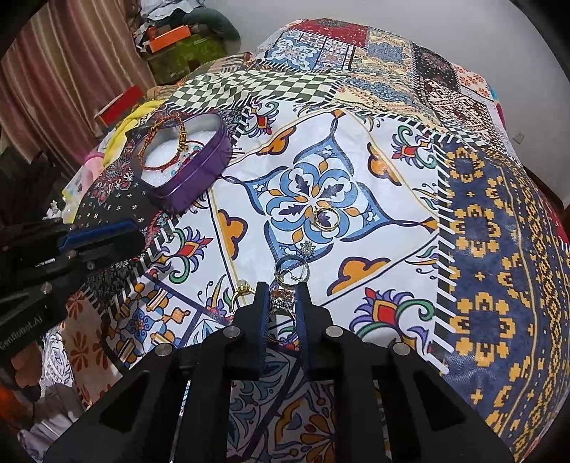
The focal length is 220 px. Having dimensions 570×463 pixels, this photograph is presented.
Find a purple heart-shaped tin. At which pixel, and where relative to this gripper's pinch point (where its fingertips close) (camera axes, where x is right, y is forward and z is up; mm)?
(193, 178), offset (-68, 34, 82)

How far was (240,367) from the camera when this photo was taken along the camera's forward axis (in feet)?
0.208

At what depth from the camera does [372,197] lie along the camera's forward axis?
0.150 meters

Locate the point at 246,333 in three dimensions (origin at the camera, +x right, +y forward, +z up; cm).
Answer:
(-1.2, 7.9, -3.8)

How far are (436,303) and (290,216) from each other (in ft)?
0.369

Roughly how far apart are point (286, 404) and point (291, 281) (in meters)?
0.073

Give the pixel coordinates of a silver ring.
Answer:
(292, 272)

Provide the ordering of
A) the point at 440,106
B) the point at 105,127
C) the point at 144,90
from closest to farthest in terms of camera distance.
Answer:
the point at 440,106, the point at 105,127, the point at 144,90

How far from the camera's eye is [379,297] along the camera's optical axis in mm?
106

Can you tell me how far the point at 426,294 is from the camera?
0.309 feet

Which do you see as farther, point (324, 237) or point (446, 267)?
point (324, 237)

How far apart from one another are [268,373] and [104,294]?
5.62 inches

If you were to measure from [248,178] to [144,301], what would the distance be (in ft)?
0.421

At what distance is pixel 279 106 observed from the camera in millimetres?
188

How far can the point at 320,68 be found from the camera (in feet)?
1.319

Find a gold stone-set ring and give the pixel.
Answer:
(242, 288)

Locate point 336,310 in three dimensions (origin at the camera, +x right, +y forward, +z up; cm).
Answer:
(3.2, 11.2, -4.1)

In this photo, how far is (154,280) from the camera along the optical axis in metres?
0.141

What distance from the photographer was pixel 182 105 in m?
0.255

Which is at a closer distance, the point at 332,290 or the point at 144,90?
the point at 332,290
